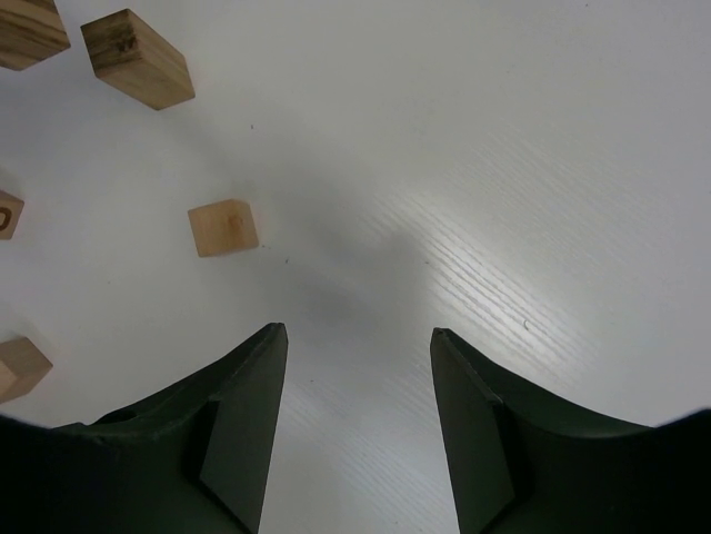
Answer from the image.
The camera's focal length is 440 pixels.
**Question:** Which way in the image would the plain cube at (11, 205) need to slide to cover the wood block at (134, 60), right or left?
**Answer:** right

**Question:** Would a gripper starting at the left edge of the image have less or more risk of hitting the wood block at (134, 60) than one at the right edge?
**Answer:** more

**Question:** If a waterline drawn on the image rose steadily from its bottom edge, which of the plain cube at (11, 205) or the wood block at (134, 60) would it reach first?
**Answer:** the plain cube

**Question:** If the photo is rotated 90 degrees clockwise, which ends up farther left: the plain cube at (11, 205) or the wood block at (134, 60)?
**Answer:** the plain cube

